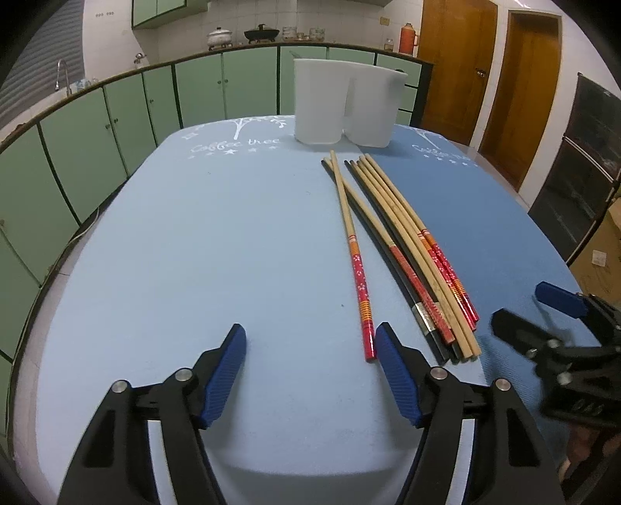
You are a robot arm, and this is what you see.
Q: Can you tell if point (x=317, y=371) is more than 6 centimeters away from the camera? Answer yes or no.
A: Yes
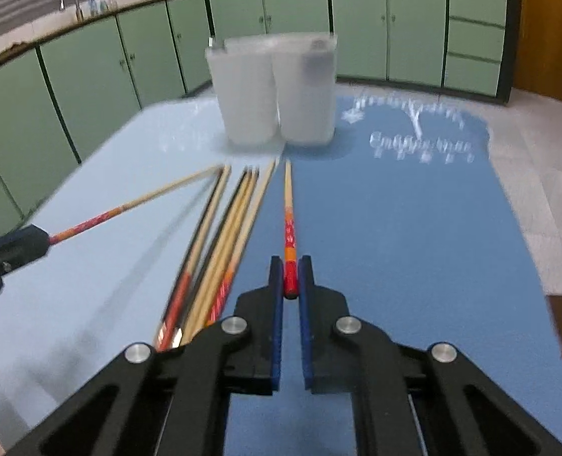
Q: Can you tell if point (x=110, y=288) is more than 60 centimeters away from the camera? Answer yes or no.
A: No
